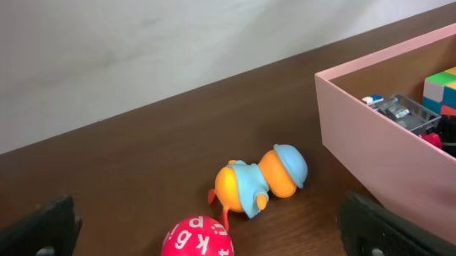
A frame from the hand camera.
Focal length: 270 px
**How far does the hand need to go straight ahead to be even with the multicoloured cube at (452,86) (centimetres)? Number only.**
21.0

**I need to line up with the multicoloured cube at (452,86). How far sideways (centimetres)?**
right 26.6

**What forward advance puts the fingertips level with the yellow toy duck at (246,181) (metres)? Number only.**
0.155

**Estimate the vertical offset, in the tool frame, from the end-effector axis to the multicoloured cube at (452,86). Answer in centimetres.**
down 3.4

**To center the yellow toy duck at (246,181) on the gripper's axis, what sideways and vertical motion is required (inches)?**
right 1.5 / down 4.7

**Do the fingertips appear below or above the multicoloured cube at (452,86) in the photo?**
below

